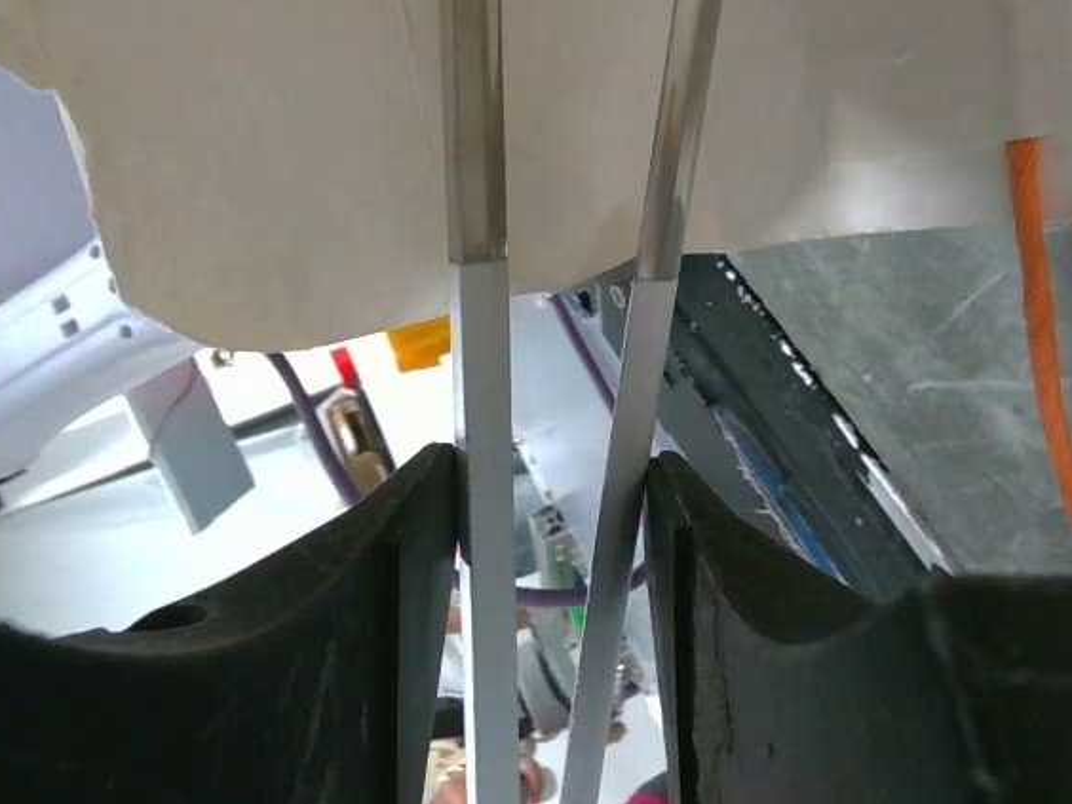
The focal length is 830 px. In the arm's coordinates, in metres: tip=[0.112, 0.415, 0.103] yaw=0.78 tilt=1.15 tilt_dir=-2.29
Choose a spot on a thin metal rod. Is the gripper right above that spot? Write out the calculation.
Thin metal rod: pixel (597, 681)
Where the gripper would land: (965, 301)
Error right in the image: about 0.037 m (measured in the arm's xy plane; from this camera angle, the point appears left of the landing spot)
Error up in the image: about -0.001 m
Image right, in the arm's axes = (cos(yaw), sin(yaw)) = (cos(0.78), sin(0.78)) = (0.711, 0.703)
Image up, in the arm's axes = (-sin(yaw), cos(yaw)) = (-0.703, 0.711)
Move = error right * image right + error up * image up = 0.037 * (0.711, 0.703) + (-0.001) * (-0.703, 0.711) = (0.027, 0.025) m
Goal = tip + move = (0.112, 0.415) + (0.027, 0.025) = (0.139, 0.440) m
Distance to move = sqrt(0.027^2 + 0.025^2) = 0.037 m
Lined up (within 0.02 m)? 0.037 >= 0.02, so no
